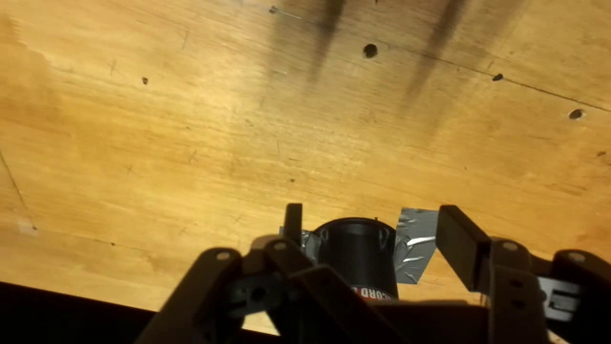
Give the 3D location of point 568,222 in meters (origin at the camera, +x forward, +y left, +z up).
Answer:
(0.329, -0.245, -0.046)

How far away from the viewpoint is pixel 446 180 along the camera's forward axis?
306 mm

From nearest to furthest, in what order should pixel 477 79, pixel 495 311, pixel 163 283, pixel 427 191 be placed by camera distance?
pixel 495 311 < pixel 477 79 < pixel 427 191 < pixel 163 283

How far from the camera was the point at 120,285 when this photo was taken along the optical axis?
471 mm

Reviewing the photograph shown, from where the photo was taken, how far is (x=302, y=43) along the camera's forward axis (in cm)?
23.4

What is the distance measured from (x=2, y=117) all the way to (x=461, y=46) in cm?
36.4

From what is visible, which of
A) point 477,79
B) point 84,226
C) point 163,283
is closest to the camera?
point 477,79

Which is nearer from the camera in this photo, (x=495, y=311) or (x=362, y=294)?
(x=495, y=311)

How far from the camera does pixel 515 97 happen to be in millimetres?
249

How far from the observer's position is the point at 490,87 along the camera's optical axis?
0.805ft

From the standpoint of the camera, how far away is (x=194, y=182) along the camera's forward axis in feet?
1.08

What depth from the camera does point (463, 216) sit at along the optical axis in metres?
0.15

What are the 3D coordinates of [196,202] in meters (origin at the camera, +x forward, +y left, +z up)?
(0.348, 0.110, -0.029)

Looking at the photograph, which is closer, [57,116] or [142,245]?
[57,116]

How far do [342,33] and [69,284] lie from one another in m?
0.49

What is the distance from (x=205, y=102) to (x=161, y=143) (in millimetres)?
63

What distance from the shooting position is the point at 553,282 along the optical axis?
111mm

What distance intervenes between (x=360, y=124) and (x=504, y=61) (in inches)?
4.12

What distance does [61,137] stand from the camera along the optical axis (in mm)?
305

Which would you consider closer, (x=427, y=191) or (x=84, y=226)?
(x=427, y=191)

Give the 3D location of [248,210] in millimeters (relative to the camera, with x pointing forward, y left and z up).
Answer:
(350, 59, -37)

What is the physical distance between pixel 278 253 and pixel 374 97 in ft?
0.57
